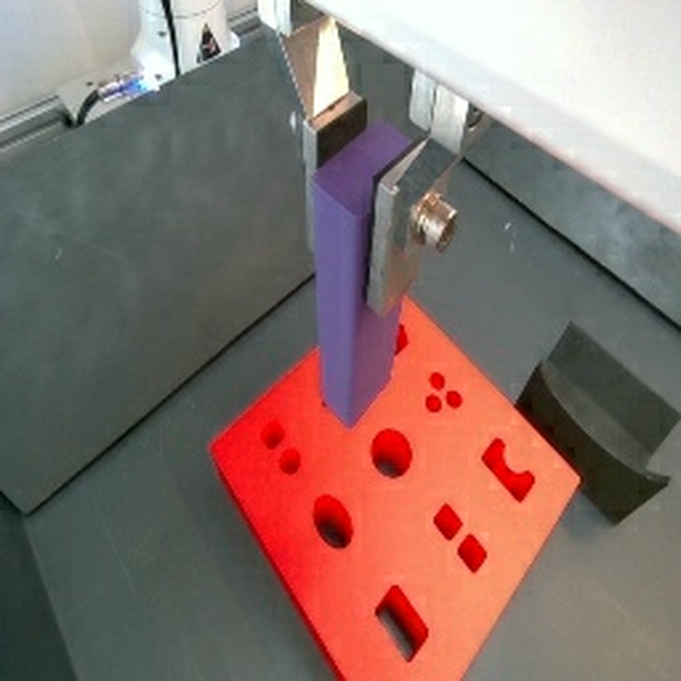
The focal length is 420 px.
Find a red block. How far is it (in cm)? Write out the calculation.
Pixel: (400, 538)
Edge pixels: (292, 600), (508, 402)
Size in pixels = √((508 - 292)² + (600 - 402)²) = 293 px
Actual size ≈ 23.1 cm
Distance from the camera = focal length × actual size / size in pixels = 420 × 23.1 / 293 = 33.1 cm
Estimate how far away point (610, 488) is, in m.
0.371
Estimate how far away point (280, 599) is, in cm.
35.2
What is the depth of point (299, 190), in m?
0.490
